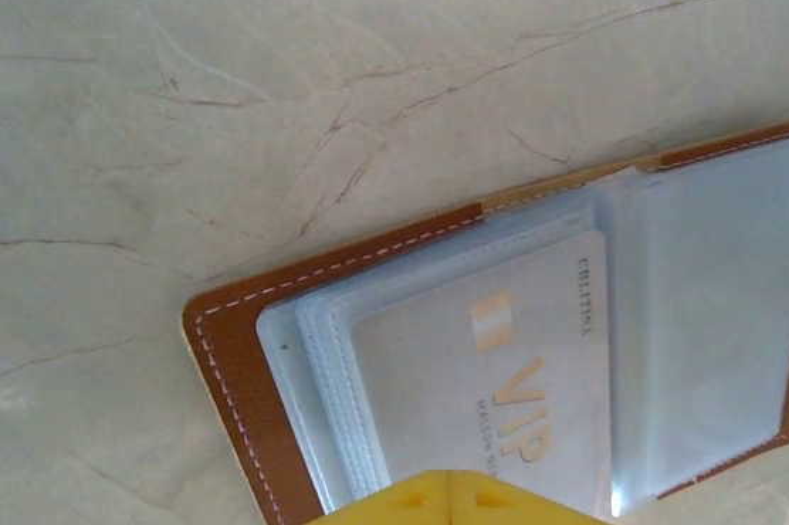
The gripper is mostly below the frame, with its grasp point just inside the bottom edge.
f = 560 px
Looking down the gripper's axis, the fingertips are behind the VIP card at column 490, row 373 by 26 mm.
